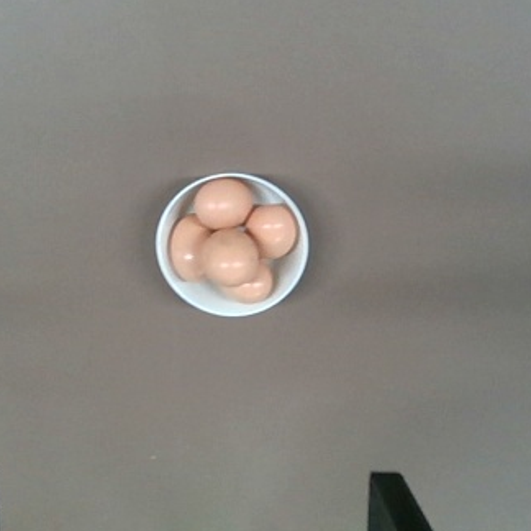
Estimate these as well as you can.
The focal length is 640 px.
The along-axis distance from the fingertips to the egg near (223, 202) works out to 330 mm.
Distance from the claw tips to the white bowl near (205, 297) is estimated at 358 mm.
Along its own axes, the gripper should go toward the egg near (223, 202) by 9 mm to the right and 62 mm up.
